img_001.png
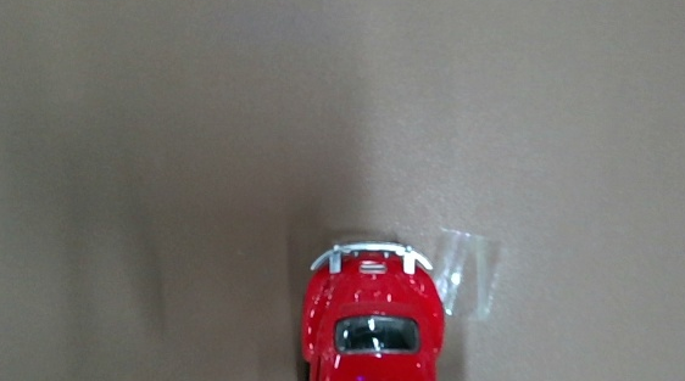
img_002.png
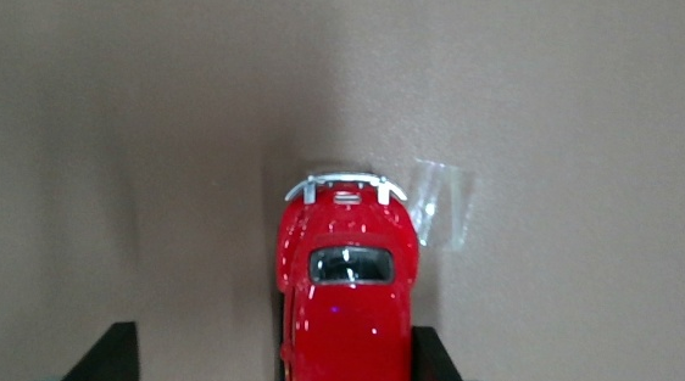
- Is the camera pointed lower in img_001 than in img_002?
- No
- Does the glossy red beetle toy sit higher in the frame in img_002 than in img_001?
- Yes
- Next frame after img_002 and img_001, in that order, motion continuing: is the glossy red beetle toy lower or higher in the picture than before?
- Lower
